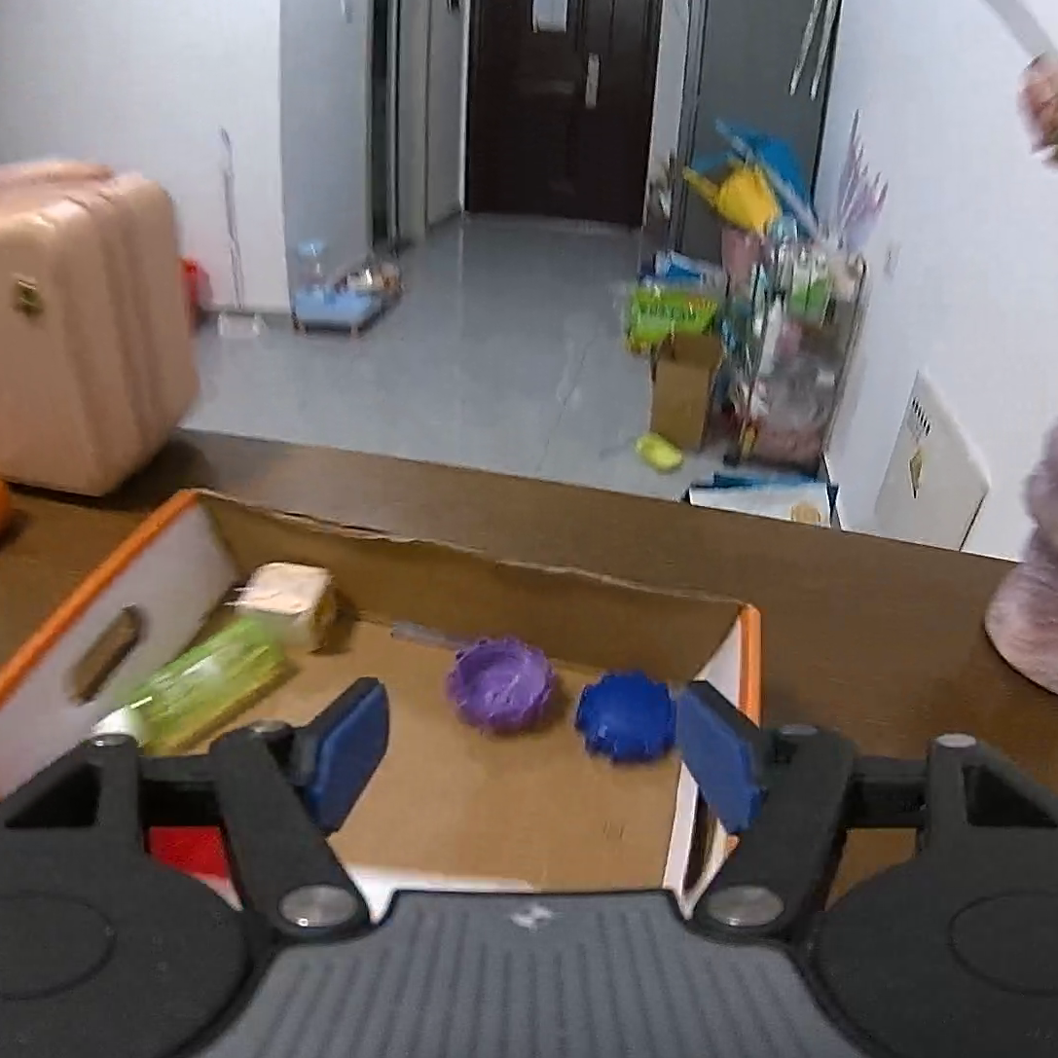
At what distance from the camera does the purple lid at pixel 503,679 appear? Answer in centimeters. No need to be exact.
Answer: ~36 centimeters
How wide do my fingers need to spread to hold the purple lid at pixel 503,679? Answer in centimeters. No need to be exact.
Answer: ~5 centimeters
